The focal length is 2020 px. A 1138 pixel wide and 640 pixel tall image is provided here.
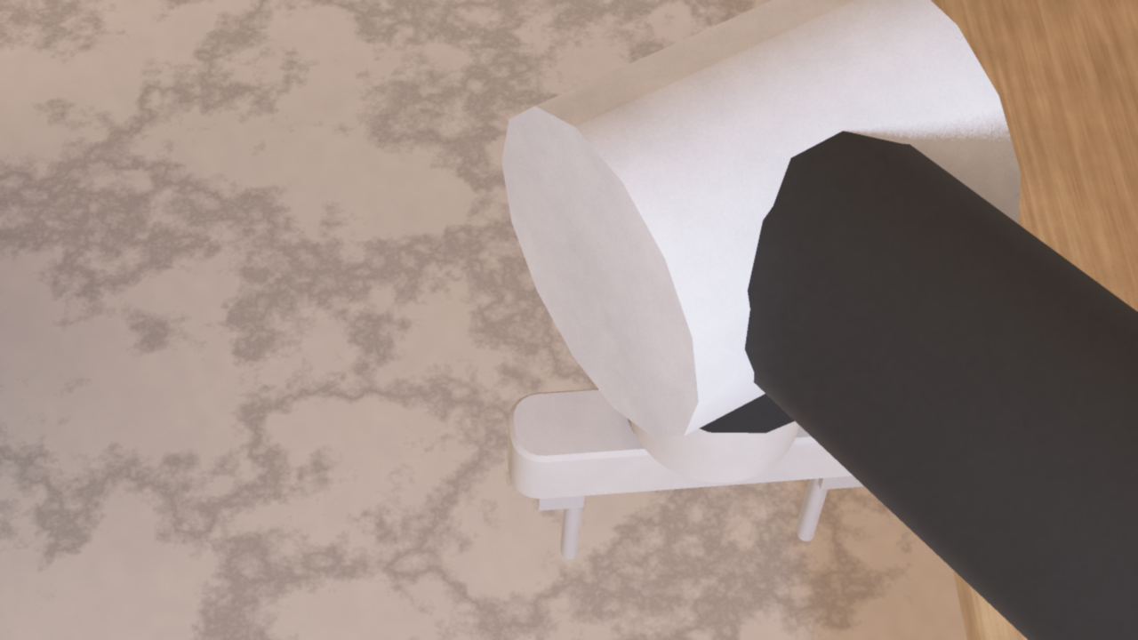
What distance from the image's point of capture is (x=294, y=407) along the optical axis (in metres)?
1.833

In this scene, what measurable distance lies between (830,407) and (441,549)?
1.230 meters

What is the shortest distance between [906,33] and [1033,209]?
1.931 feet

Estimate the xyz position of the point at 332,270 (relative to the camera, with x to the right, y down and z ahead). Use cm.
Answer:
(-22.7, -4.7, 193.4)

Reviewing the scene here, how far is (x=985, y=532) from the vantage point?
0.490 metres

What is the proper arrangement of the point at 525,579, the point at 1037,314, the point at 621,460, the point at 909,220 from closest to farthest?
the point at 1037,314 → the point at 909,220 → the point at 621,460 → the point at 525,579

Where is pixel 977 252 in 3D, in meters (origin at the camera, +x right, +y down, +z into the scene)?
(0.105, -0.018, 0.521)

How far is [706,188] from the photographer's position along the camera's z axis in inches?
21.68

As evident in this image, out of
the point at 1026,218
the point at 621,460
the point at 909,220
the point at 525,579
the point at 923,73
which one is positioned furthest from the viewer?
the point at 525,579

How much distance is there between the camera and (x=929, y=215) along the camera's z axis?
21.02 inches

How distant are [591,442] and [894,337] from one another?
0.675 feet

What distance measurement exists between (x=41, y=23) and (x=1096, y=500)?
1.851 m

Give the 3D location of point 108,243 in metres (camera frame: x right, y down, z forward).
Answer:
(-0.446, -0.074, 1.956)

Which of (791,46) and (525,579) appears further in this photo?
(525,579)

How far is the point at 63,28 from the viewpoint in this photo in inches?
84.38

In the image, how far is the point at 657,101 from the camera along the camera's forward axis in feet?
1.850

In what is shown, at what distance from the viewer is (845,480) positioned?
74.7cm

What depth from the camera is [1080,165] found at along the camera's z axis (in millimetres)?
1167

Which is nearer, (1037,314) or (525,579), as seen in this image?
(1037,314)

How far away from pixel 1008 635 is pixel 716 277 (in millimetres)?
486

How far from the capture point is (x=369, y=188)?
2.001m

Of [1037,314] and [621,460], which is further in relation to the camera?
[621,460]

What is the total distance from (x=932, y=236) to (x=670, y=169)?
0.073 meters
